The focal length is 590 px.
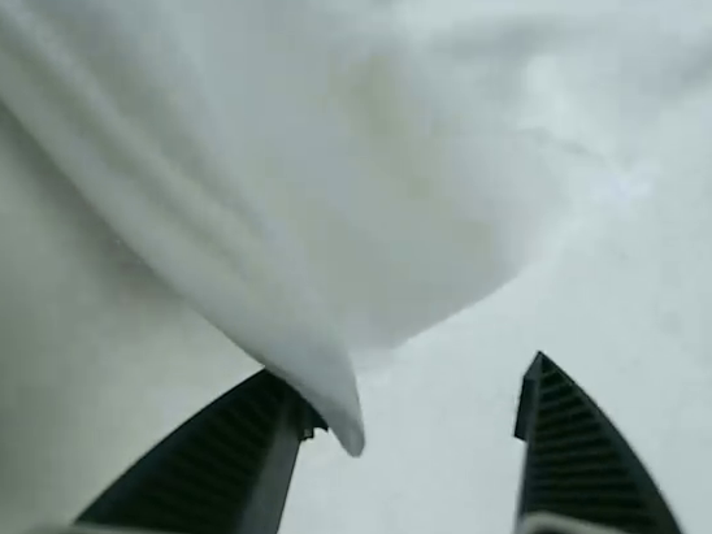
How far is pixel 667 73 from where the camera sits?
0.151 m

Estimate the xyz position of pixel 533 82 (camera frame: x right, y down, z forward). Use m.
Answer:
(0.043, -0.045, 0.146)

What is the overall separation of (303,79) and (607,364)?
4.30 inches

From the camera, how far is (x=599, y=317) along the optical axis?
0.159 meters

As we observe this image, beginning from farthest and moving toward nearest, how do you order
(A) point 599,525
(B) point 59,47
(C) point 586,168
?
(C) point 586,168
(B) point 59,47
(A) point 599,525

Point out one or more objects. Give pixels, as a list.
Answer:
- shirt [259, 191]

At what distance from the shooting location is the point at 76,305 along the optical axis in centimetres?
13.0

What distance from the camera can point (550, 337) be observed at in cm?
15.7

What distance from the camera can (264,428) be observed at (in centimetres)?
11.0

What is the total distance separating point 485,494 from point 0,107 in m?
0.150

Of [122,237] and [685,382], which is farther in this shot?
[685,382]

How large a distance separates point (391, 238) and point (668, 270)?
0.077 meters

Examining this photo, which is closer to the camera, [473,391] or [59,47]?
[59,47]

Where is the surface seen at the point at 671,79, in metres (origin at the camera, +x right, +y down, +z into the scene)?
(0.079, -0.047, 0.152)

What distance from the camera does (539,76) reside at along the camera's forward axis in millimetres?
146

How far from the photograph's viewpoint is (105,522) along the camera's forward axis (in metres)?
0.085

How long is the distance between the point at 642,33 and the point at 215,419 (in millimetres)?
135

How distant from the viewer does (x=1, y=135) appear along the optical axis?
12.2cm
